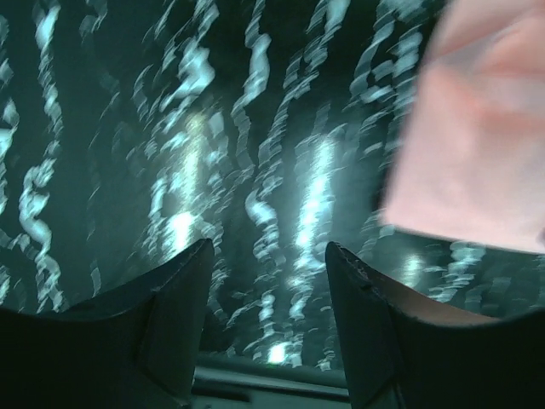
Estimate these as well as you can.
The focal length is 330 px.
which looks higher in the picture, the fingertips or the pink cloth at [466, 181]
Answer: The pink cloth at [466, 181]
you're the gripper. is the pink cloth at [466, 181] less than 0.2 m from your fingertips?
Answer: No
